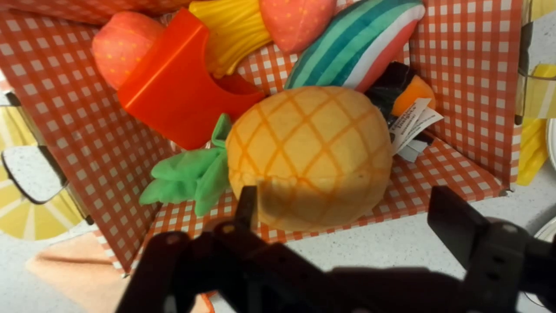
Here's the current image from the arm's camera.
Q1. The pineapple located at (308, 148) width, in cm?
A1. 9.0 cm.

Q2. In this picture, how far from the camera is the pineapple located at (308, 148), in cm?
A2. 15.3 cm.

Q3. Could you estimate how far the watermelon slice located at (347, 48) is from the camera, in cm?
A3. 19.2 cm.

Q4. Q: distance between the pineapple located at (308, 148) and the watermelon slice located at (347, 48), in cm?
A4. 7.7 cm.

